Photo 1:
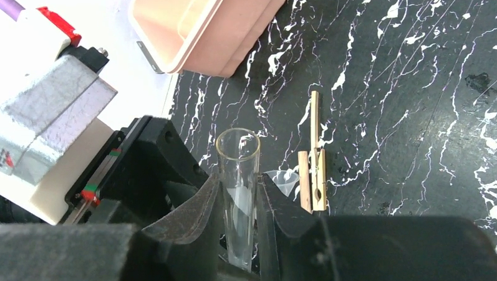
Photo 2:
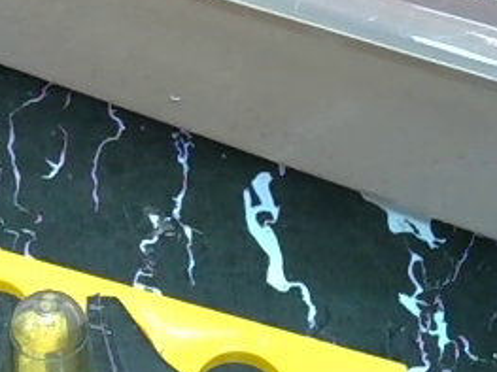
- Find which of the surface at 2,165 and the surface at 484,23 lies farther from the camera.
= surface at 2,165
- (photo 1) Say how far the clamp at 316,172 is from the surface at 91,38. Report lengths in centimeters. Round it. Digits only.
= 53
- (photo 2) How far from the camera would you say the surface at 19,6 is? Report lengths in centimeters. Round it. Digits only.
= 30
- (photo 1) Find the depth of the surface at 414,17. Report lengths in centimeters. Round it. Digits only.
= 34
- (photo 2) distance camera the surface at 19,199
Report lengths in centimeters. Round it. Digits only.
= 32
